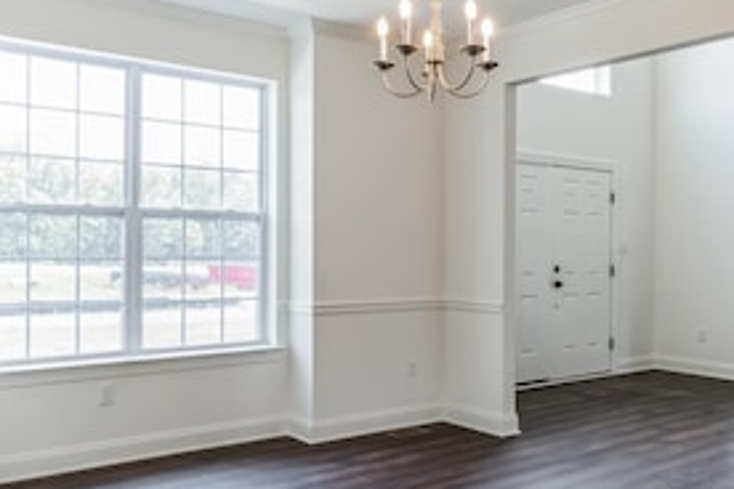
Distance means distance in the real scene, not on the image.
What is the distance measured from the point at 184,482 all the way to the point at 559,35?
344 cm

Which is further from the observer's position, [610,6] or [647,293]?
[647,293]

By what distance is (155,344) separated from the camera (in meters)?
4.94

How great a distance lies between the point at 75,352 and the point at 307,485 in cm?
157

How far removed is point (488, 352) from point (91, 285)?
102 inches

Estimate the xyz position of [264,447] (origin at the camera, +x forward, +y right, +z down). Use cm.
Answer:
(503, -64, 130)

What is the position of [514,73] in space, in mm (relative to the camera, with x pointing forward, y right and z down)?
(5227, 989, -1130)

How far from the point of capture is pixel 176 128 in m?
5.04

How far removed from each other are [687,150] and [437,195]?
12.0 ft

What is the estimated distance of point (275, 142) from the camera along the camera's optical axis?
5358mm

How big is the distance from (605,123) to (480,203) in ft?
9.94

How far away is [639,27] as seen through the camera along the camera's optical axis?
4.40m

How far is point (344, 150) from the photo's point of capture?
533cm

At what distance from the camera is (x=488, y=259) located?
5.44m

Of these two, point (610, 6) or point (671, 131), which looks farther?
point (671, 131)

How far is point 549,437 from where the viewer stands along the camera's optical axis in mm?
5236

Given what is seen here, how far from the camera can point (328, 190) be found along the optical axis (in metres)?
5.27

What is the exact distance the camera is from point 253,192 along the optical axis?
17.5 ft

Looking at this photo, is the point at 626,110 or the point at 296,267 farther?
the point at 626,110

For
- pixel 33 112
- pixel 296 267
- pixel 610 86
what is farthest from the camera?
pixel 610 86

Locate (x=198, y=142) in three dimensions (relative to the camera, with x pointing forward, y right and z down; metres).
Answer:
(5.13, -1.06, -0.64)

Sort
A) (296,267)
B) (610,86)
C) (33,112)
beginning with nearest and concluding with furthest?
1. (33,112)
2. (296,267)
3. (610,86)

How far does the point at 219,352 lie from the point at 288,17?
2.20 metres
